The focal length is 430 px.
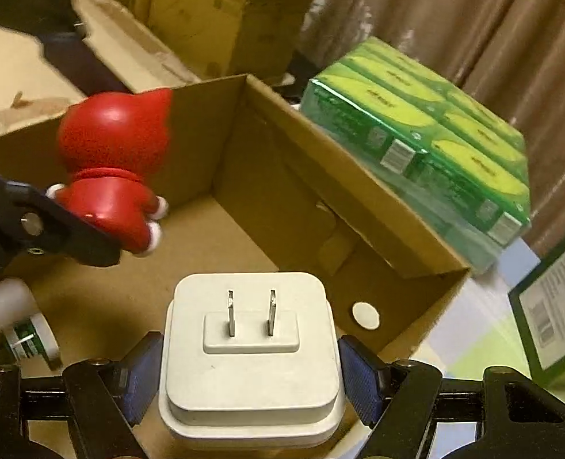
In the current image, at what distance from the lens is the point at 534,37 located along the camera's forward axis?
1.04 meters

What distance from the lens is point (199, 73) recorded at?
111.2cm

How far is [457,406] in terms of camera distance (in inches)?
3.28

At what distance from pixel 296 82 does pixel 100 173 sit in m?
1.41

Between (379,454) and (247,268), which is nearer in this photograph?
(379,454)

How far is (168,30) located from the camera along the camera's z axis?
3.690 ft

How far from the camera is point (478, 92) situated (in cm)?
119.8

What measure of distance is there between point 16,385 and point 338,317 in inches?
10.74

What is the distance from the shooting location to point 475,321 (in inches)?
14.94

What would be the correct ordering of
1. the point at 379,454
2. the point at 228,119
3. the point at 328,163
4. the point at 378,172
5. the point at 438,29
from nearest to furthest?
the point at 379,454 → the point at 328,163 → the point at 228,119 → the point at 378,172 → the point at 438,29

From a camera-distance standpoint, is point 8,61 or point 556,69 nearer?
point 8,61

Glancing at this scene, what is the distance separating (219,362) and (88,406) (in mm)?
48

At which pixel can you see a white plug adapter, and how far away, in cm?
[250,360], 11.5 cm

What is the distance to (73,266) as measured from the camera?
27.3 centimetres

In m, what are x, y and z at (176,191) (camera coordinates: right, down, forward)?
(-0.086, -0.031, 0.343)

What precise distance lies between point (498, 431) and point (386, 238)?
0.696 feet

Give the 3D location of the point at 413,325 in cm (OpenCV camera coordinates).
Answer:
(8.7, 6.3, 27.1)

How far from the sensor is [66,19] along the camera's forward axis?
5.40 inches
